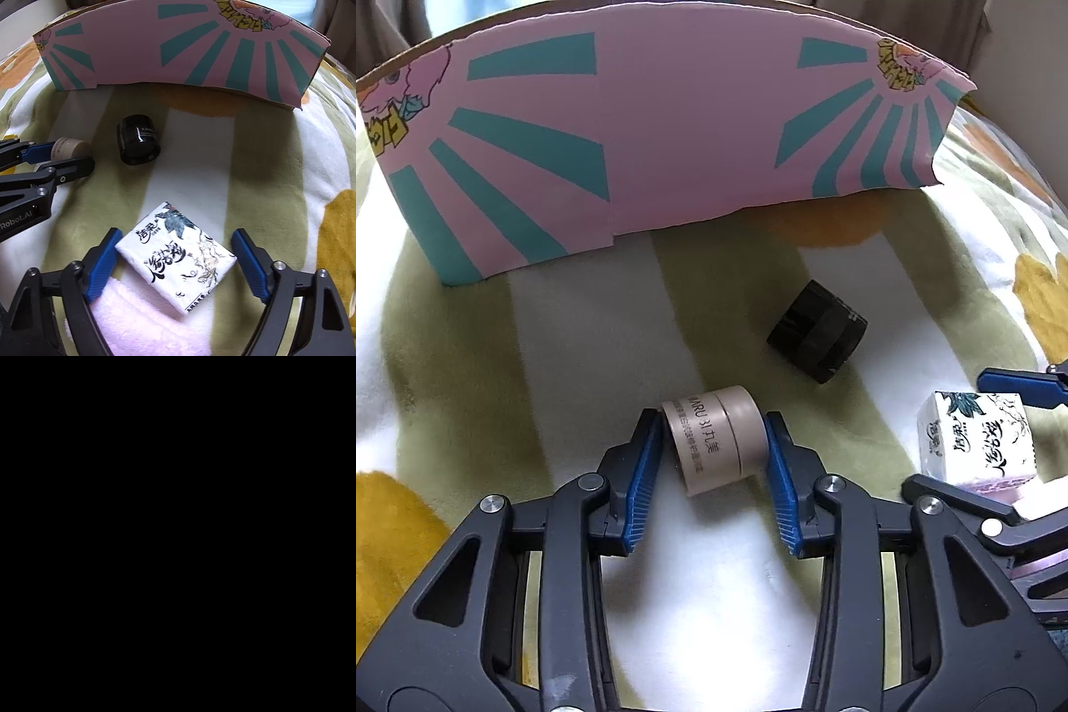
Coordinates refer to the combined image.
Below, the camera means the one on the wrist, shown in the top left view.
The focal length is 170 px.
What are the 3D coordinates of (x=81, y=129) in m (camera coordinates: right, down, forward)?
(-0.109, -0.057, 0.165)

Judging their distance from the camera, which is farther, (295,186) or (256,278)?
(295,186)

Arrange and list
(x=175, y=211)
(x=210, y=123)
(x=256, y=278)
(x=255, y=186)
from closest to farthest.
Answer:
(x=256, y=278)
(x=175, y=211)
(x=255, y=186)
(x=210, y=123)

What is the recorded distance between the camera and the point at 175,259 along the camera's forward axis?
89mm

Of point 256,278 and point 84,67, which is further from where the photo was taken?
point 84,67

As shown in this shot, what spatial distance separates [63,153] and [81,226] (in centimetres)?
6.9

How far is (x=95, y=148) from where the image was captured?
6.20 inches

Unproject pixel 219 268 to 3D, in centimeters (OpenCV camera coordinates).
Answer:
(2.4, 5.2, 8.5)

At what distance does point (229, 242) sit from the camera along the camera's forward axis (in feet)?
0.372

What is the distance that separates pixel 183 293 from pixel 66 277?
0.208 feet

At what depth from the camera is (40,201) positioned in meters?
0.078

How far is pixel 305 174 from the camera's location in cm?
12.8

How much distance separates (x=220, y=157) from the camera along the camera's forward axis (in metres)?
0.146

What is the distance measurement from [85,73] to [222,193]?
204 mm

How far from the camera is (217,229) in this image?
11.9 cm

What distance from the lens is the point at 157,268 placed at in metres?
0.087

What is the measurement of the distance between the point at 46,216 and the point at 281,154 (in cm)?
20.1
